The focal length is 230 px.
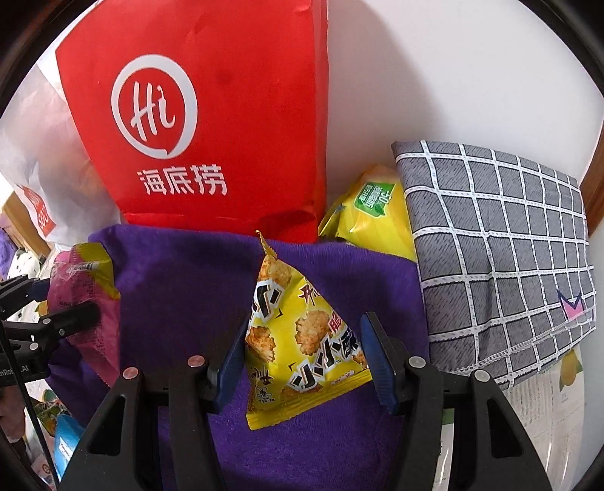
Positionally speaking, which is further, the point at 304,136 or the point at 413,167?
the point at 413,167

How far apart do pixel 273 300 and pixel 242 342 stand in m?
0.02

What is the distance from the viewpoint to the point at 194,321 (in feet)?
0.58

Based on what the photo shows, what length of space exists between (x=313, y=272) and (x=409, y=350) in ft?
0.31

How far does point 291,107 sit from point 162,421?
9.08 inches

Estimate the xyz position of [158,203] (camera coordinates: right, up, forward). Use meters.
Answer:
(-0.139, 0.051, 0.183)

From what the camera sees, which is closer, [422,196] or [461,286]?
[461,286]

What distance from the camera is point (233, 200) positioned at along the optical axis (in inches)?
6.63

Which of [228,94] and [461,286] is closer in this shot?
[228,94]

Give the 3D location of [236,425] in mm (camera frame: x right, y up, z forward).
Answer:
(-49, -117, 127)

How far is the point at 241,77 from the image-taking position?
0.10 m

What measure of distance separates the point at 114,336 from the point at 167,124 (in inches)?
6.29

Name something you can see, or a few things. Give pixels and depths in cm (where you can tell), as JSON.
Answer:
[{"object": "pink bag", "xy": [85, 295]}, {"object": "blue box", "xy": [66, 438]}, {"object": "purple towel", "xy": [181, 295], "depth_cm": 19.1}, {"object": "yellow packet", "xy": [374, 215], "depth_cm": 18.7}, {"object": "yellow triangular snack bag", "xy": [302, 332], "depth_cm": 9.3}, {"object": "grey checked cloth", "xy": [498, 257], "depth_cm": 15.5}]

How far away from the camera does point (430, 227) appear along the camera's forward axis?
161mm

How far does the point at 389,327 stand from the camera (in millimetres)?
153

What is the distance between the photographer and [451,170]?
6.88 inches

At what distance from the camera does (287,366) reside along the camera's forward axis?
89 mm

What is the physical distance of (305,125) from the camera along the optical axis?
12.1 centimetres
